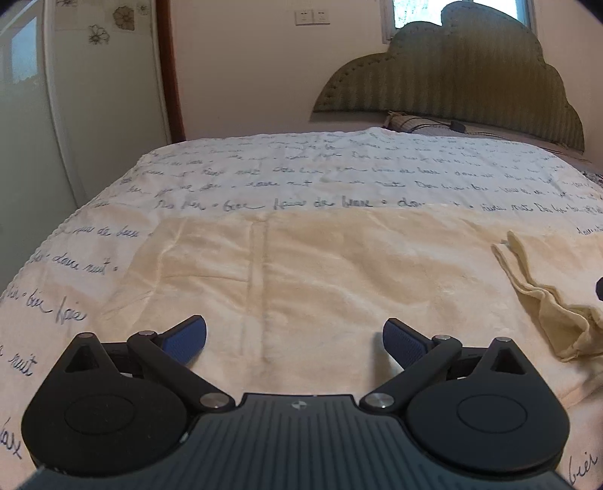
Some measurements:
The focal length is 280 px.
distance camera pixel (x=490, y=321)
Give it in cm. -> Approx. 17 centimetres.
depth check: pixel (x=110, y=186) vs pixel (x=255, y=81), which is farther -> Pixel (x=255, y=81).
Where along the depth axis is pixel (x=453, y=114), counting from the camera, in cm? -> Approx. 123 centimetres.
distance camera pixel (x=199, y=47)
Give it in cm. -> Approx. 111 centimetres.
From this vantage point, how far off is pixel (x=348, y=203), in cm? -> Approx. 33 centimetres.
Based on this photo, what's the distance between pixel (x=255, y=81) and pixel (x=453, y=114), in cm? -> Approx. 108 centimetres.
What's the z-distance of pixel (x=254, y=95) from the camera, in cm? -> Approx. 128 centimetres.
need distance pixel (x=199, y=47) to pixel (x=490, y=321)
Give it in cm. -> Approx. 161 centimetres.
